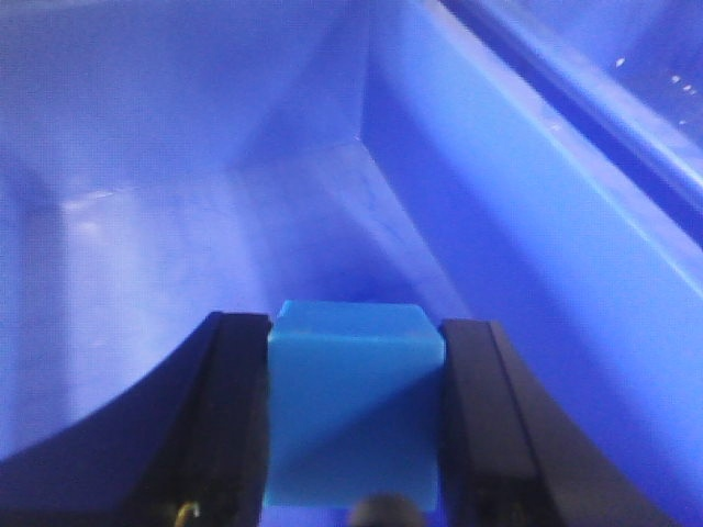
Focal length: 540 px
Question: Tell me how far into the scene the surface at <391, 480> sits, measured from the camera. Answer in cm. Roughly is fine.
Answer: Approx. 11 cm.

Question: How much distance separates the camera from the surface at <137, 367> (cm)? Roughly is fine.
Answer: Approx. 37 cm.

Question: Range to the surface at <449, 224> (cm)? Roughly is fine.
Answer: Approx. 38 cm.

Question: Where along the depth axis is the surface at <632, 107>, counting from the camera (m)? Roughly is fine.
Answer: Approx. 0.25 m.

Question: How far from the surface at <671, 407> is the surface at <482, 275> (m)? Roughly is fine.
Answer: Approx. 0.15 m.

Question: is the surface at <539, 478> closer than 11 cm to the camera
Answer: Yes.

